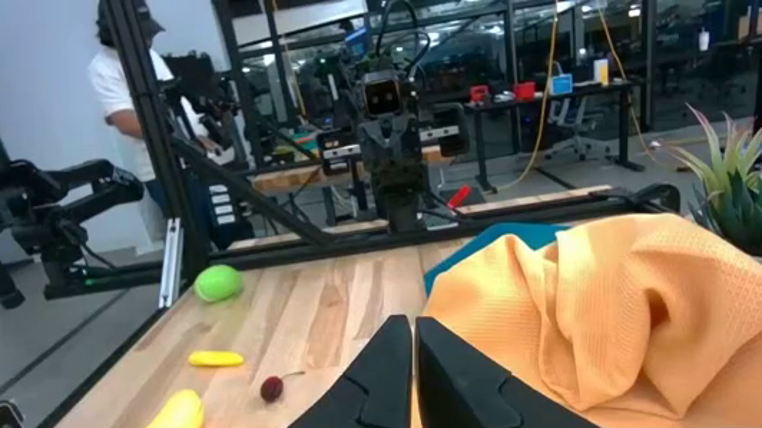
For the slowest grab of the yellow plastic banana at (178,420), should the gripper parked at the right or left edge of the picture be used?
right
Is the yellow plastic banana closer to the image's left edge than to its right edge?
yes
